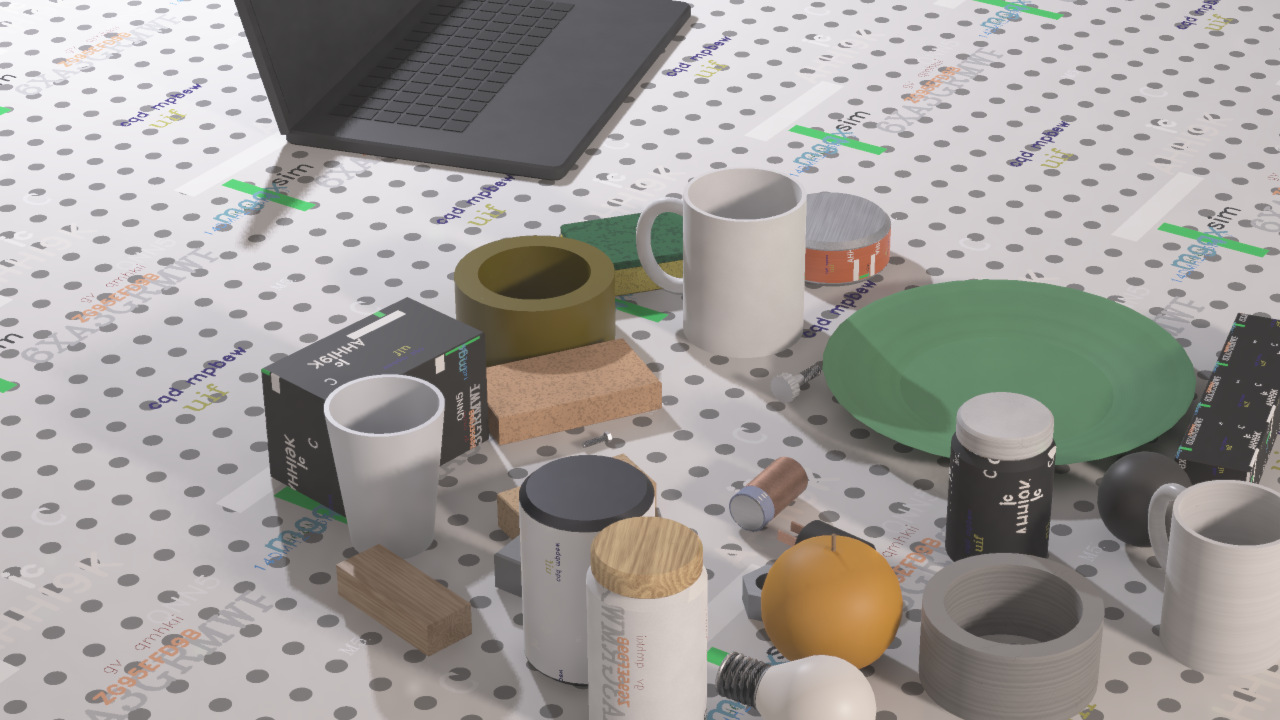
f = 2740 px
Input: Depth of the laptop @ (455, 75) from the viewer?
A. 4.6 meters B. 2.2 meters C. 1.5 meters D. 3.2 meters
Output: B
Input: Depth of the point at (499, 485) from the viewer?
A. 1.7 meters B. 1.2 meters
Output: A
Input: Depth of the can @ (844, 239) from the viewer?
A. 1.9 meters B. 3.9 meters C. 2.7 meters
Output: A
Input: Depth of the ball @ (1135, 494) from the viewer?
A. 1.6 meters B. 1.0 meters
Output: A
